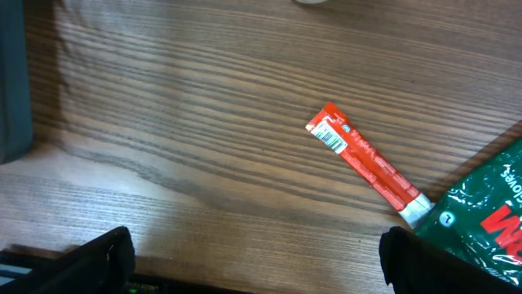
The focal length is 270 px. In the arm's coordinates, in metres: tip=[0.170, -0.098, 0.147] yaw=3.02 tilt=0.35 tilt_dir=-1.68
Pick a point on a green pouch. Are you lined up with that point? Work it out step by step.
Green pouch: at (470, 224)
Where the gripper would land: (261, 165)
Offset right in the image: about 0.198 m
Offset up in the image: about -0.052 m
Image right, in the arm's axes = (cos(yaw), sin(yaw)) = (cos(3.02), sin(3.02)) = (-0.993, 0.121)
Image up, in the arm's axes = (-sin(yaw), cos(yaw)) = (-0.121, -0.993)
Move = offset right * image right + offset up * image up = 0.198 * (-0.993, 0.121) + (-0.052) * (-0.121, -0.993) = (-0.190, 0.076) m
Goal = tip + move = (0.170, -0.098) + (-0.190, 0.076) = (-0.020, -0.022) m
Length of the move = sqrt((-0.190)^2 + 0.076^2) = 0.205 m
Lined up (within 0.02 m)? 0.205 >= 0.02, so no
